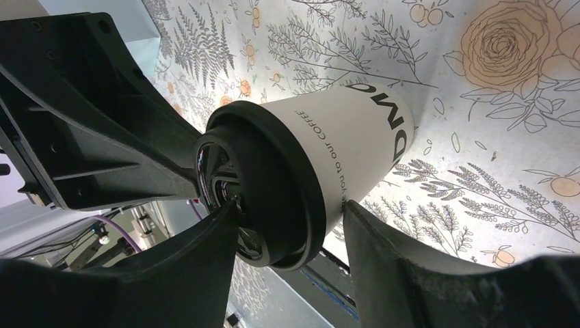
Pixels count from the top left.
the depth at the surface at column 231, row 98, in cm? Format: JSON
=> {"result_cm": 35.4}
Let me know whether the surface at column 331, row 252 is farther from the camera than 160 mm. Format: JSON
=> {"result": true}
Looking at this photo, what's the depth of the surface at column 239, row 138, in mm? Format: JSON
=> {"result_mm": 125}
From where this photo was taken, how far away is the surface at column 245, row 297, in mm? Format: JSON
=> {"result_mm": 653}
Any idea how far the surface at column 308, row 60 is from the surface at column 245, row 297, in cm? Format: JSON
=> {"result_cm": 57.0}
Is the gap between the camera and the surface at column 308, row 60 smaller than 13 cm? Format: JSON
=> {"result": false}
